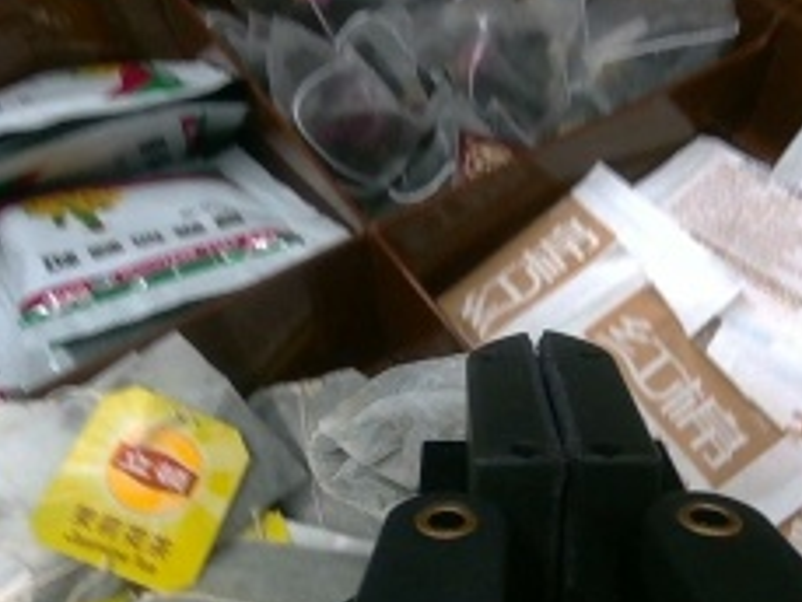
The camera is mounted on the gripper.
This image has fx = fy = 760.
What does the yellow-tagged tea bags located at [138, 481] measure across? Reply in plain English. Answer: It's about 2.9 cm across.
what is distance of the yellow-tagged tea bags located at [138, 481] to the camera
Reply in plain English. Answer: Maybe 13.0 cm.
